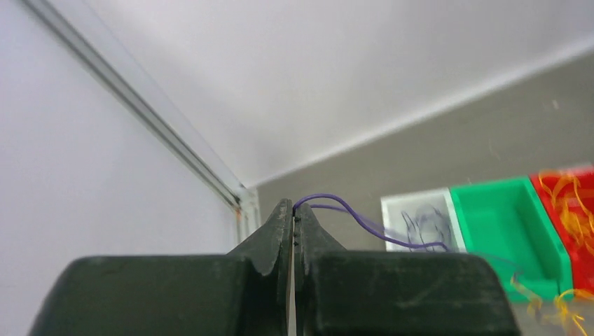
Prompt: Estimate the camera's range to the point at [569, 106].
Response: About 63 cm.

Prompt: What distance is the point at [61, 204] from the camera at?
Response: Looks like 37 cm.

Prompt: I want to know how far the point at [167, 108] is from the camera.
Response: It's 64 cm away.

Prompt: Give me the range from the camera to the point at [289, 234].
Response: It's roughly 10 cm from the lens.

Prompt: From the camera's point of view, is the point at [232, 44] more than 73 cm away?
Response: no

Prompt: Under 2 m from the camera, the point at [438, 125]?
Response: yes

